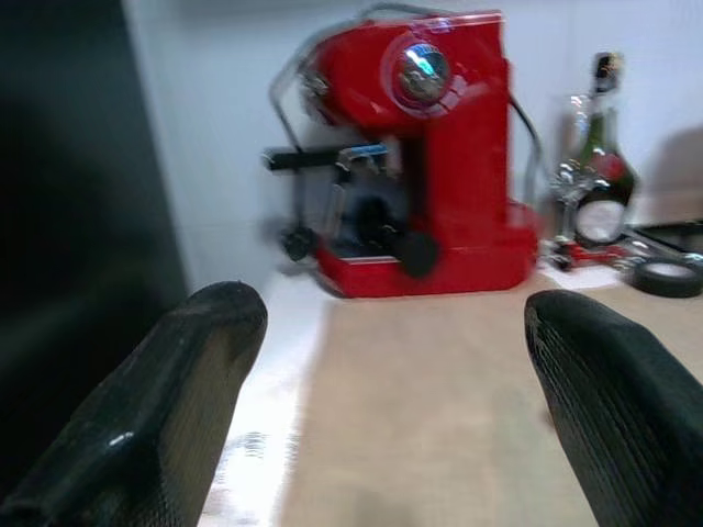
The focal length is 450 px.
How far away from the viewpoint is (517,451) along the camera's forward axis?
277mm

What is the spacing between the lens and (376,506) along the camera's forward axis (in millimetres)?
247

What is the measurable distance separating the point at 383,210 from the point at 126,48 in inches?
14.99

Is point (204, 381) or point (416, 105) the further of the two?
point (416, 105)

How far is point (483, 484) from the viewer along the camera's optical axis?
0.838ft

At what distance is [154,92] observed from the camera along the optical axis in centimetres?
61.9

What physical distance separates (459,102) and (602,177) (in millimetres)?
246

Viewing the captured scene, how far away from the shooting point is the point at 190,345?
0.227 feet

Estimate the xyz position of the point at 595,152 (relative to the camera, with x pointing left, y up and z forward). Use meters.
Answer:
(-0.309, 0.146, 0.569)

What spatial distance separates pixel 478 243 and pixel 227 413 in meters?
0.439

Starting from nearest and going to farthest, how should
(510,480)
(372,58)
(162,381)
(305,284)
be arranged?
(162,381), (510,480), (372,58), (305,284)

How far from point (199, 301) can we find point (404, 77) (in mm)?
408

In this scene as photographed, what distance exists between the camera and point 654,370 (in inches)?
2.49

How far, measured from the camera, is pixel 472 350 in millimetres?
391

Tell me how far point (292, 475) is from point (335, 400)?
76mm

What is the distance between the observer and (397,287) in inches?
19.83

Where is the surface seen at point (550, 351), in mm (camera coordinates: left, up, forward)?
(-38, -17, 87)

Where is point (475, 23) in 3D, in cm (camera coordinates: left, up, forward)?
(-11.5, 23.1, 42.3)

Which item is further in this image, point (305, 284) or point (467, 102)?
point (305, 284)

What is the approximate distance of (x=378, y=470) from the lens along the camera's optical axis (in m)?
0.272

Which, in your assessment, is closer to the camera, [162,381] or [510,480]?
[162,381]

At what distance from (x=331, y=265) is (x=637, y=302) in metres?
0.328

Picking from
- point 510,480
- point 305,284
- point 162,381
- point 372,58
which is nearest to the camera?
point 162,381
